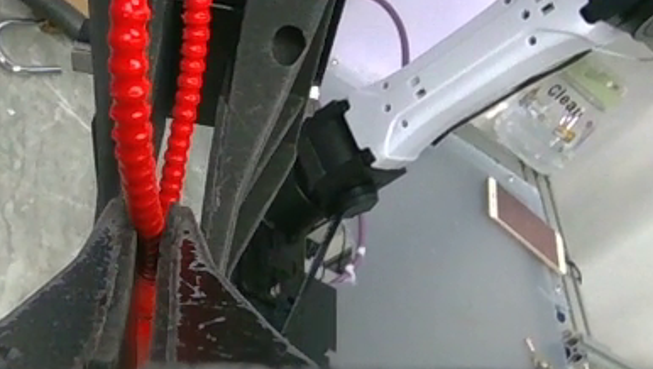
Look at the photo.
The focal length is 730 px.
camera to the spot at (616, 77) distance pls
[cm]
=> around 112.5 centimeters
Which one is more in the foreground, the spot at (594, 43) or the spot at (107, 349)?
=> the spot at (107, 349)
Looking at this photo, what's the depth of the spot at (489, 119), in cm?
=> around 113.3 centimeters
Distance of the spot at (423, 173) from the lens, in cm?
=> around 95.1 centimeters
Depth-wise, the spot at (444, 195) or the spot at (391, 302): which comes first?
=> the spot at (391, 302)
